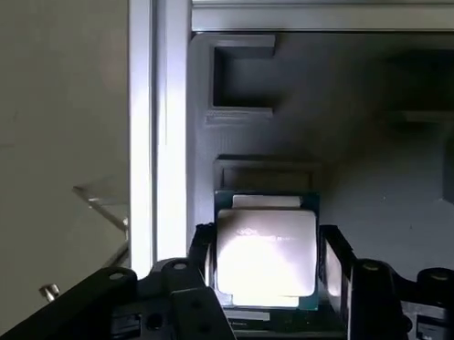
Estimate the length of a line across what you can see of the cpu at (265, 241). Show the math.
Real span ≈ 4.5 cm
Edges: (264, 306), (267, 193)
Span in the image = sqrt((267 - 264)^2 + (306 - 193)^2) = 113 px
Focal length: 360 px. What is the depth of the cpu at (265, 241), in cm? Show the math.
Distance from the camera = focal length * real span / span in the image = 360 * 4.5 / 113 = 14.3 cm
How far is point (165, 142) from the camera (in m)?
0.215
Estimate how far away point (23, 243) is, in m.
1.093
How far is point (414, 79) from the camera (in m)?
0.195
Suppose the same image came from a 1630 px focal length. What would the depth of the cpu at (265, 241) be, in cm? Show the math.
Distance from the camera = focal length * real span / span in the image = 1630 * 4.5 / 113 = 64.9 cm
